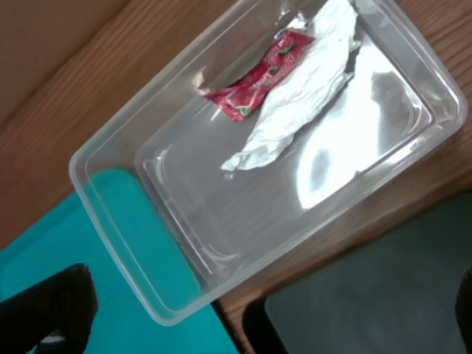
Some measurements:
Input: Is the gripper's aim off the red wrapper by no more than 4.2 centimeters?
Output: no
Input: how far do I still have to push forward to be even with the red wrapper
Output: 30.1 centimeters
